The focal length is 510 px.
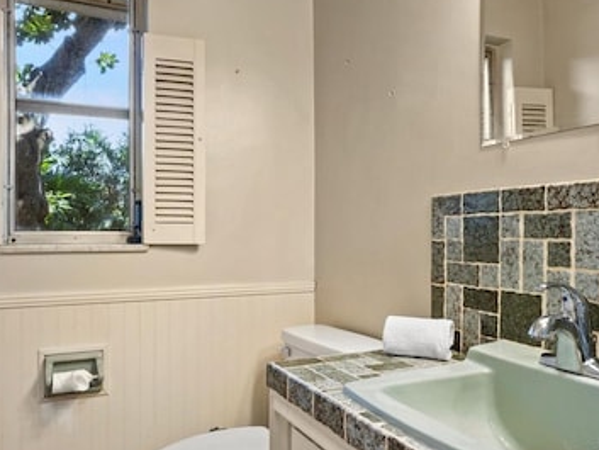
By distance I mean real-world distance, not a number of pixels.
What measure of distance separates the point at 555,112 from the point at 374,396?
0.73m

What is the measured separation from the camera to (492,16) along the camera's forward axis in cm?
130

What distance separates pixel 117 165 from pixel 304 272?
2.73 feet

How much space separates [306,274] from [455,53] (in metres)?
1.02

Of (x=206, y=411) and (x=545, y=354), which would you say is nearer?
(x=545, y=354)

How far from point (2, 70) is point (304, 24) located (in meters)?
1.14

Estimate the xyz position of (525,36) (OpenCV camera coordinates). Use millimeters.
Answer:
(517, -429, 1216)

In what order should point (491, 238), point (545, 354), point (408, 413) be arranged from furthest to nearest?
point (491, 238)
point (545, 354)
point (408, 413)

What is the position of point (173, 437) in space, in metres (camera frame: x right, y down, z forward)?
(-0.46, 0.78, 1.81)

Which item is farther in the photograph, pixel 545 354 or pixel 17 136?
pixel 17 136

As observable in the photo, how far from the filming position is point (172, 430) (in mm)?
1813

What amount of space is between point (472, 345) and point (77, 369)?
1.25 metres

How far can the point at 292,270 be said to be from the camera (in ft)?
6.77

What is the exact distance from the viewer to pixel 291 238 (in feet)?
6.79

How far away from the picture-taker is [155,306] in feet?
5.94

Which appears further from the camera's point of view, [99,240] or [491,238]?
[99,240]

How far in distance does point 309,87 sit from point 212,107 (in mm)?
430

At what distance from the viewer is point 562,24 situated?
44.3 inches

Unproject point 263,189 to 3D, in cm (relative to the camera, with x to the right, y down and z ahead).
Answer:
(-14, -14, 204)

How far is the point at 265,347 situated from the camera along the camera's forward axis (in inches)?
78.5

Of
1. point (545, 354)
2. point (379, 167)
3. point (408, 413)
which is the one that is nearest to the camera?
point (408, 413)

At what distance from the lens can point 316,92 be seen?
212cm

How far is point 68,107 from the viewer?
6.06 feet
